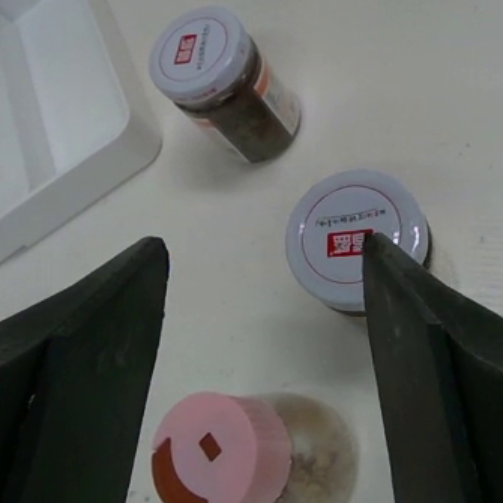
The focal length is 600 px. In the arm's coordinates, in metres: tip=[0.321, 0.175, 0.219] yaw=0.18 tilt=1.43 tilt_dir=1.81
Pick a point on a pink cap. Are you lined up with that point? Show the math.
Pink cap: pixel (219, 448)
Spot straight below the gripper: (424, 389)
Gap right in the picture ≈ -0.059 m
Gap up in the picture ≈ -0.034 m
Picture right, in the arm's axes = (cos(yaw), sin(yaw)) = (cos(0.18), sin(0.18)) = (0.984, 0.179)
Picture up, in the arm's axes = (-sin(yaw), cos(yaw)) = (-0.179, 0.984)
Move = gap right · picture right + gap up · picture up = -0.059 · (0.984, 0.179) + (-0.034) · (-0.179, 0.984) = (-0.052, -0.044) m
Goal = tip + move = (0.321, 0.175) + (-0.052, -0.044) = (0.269, 0.131) m
Length of the move = √((-0.052)² + (-0.044)²) = 0.068 m
Lined up (within 0.02 m)? 0.068 ≥ 0.02, so no
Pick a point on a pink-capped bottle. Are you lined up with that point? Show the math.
Pink-capped bottle: pixel (268, 460)
Spot straight below the gripper: (424, 389)
Gap right in the picture ≈ -0.044 m
Gap up in the picture ≈ -0.039 m
Picture right, in the arm's axes = (cos(yaw), sin(yaw)) = (cos(0.18), sin(0.18)) = (0.984, 0.179)
Picture up, in the arm's axes = (-sin(yaw), cos(yaw)) = (-0.179, 0.984)
Move = gap right · picture right + gap up · picture up = -0.044 · (0.984, 0.179) + (-0.039) · (-0.179, 0.984) = (-0.036, -0.046) m
Goal = tip + move = (0.321, 0.175) + (-0.036, -0.046) = (0.285, 0.129) m
Length of the move = √((-0.036)² + (-0.046)²) = 0.058 m
Lined up (within 0.02 m)? 0.058 ≥ 0.02, so no
